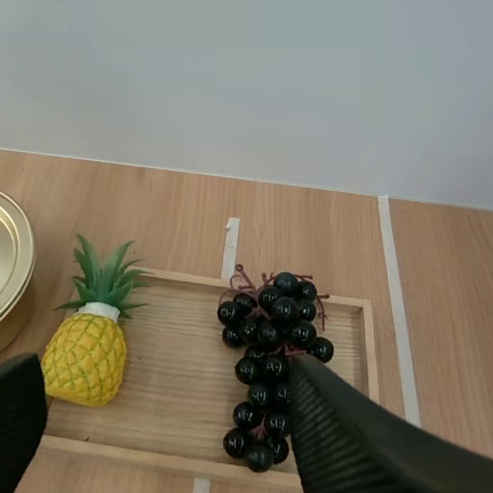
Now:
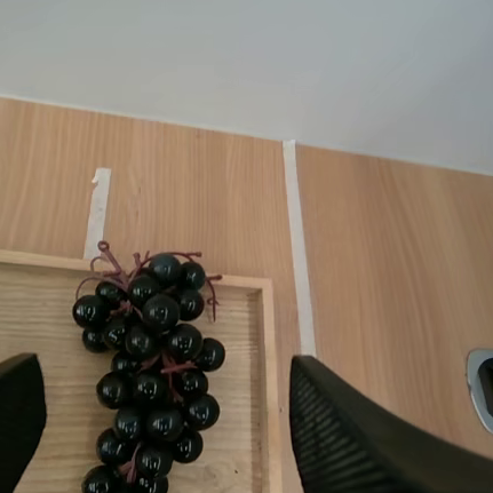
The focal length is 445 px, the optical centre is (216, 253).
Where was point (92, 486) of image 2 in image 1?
[231, 441]
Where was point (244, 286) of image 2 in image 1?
[348, 304]
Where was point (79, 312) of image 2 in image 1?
[222, 313]
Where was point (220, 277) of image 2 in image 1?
[328, 296]
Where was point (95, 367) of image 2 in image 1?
[231, 359]
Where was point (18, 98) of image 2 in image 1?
[172, 170]
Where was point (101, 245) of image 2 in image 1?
[237, 267]
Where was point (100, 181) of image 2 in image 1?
[231, 226]
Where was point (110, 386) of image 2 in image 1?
[245, 366]
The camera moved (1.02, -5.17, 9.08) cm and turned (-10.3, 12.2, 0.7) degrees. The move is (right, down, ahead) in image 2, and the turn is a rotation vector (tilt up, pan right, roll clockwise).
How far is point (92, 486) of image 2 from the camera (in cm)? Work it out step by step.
Same point in image 1: (231, 441)
Lens distortion: small
Without the rotation = (231, 441) rotated by (10.3, -12.2, -0.7) degrees = (139, 355)
Shift in y = 355 - 486 = -131 px
Pixels from centre = 355 - 253 = 102 px
Depth = (focal length × move down - pixels from centre × move ahead) / shift = (445 × (-5.17) - 102 × 9.08) / (-131) = (-2300.65 - 926.16) / (-131) = -3226.81 / (-131) = 24.6 cm
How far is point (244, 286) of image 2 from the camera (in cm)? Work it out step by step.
Same point in image 1: (348, 304)
Lens distortion: small
Without the rotation = (348, 304) rotated by (10.3, -12.2, -0.7) degrees = (249, 222)
Shift in y = 222 - 286 = -64 px
Pixels from centre = 222 - 253 = -31 px
Depth = (focal length × move down - pixels from centre × move ahead) / shift = (445 × (-5.17) - (-31) × 9.08) / (-64) = (-2300.65 - (-281.48)) / (-64) = -2019.17 / (-64) = 31.5 cm
